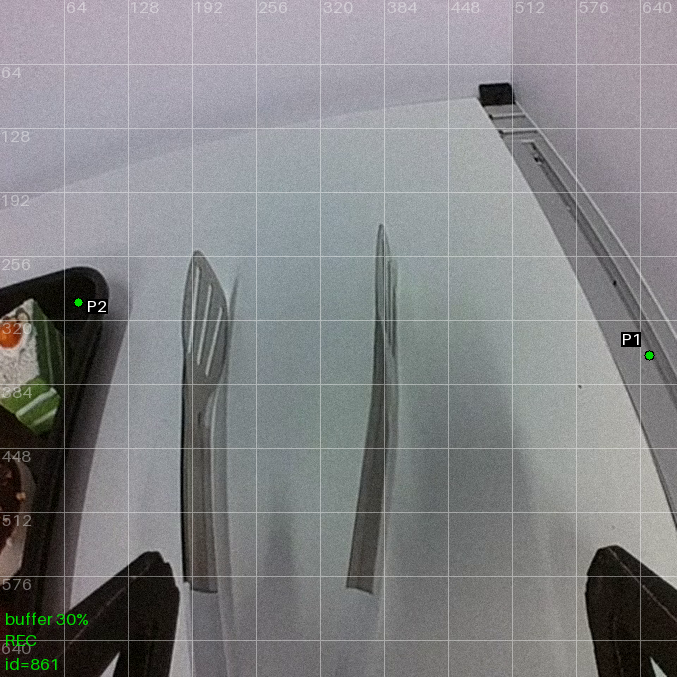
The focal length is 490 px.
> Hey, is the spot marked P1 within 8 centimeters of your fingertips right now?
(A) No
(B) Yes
(A)
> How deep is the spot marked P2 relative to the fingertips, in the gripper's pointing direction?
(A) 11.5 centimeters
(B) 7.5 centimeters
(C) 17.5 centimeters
(C)
